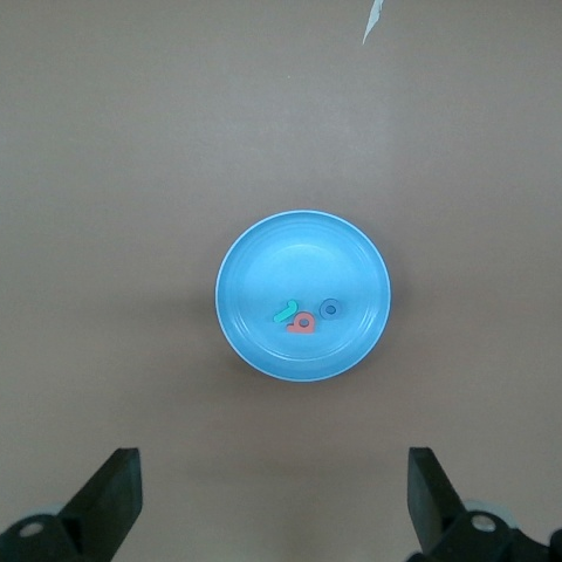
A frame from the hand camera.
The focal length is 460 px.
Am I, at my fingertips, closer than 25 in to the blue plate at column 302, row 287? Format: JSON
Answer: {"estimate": true}
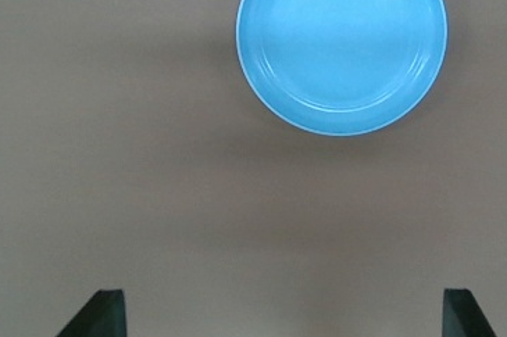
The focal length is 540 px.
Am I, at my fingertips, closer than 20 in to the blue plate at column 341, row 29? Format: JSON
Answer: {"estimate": true}
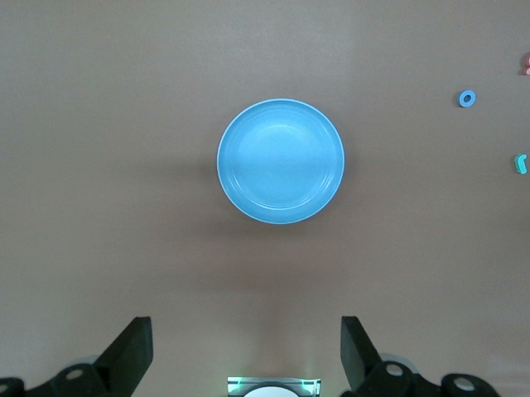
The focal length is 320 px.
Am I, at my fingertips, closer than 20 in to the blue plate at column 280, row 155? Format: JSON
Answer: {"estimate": true}
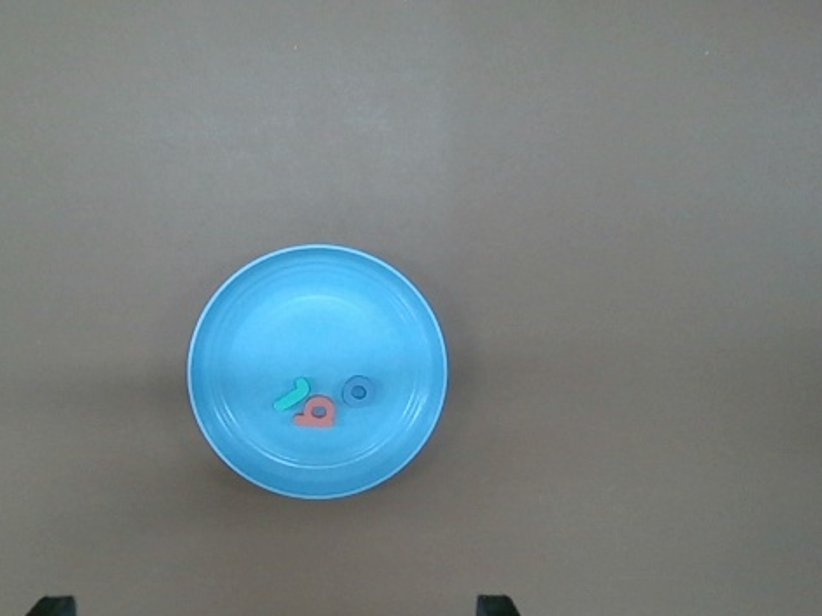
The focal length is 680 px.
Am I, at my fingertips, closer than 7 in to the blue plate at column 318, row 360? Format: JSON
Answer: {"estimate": false}
